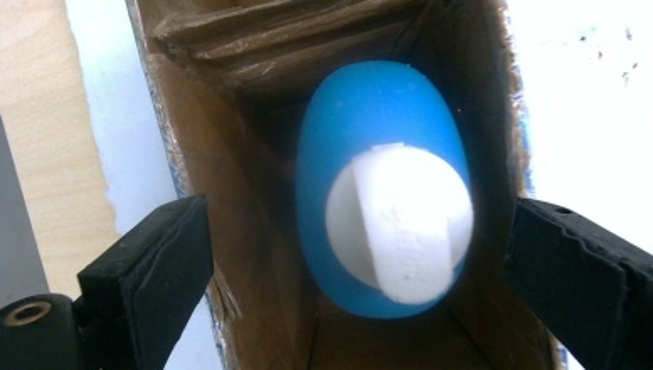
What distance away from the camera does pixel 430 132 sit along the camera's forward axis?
103 millimetres

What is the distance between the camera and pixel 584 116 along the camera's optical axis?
0.876ft

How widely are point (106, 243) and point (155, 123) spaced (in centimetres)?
11.0

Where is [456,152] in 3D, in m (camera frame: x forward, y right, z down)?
(0.108, 0.038, -0.010)

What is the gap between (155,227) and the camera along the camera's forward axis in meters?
0.077

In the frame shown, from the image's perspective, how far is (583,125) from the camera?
10.53 inches

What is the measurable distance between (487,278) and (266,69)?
133 mm

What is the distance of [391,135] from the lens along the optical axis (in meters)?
0.099

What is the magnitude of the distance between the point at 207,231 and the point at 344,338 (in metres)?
0.156

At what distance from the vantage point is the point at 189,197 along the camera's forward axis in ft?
0.327

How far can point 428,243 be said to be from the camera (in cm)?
7.3

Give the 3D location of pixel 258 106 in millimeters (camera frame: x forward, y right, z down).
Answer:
(218, -41, -47)

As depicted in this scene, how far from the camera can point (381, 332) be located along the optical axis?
217mm

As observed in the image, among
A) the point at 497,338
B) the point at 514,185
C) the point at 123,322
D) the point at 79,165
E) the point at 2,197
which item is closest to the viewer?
the point at 123,322

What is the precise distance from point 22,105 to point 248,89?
0.244 meters

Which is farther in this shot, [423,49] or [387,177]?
[423,49]

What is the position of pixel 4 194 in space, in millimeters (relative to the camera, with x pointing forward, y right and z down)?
(960, -865, 25)

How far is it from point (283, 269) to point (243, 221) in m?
0.054

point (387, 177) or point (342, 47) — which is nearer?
point (387, 177)

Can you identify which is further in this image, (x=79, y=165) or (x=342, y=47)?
(x=79, y=165)

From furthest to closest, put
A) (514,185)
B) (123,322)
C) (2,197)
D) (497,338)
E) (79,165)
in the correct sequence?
(2,197)
(79,165)
(497,338)
(514,185)
(123,322)

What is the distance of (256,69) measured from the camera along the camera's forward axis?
173 millimetres

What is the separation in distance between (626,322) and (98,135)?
32.7 cm
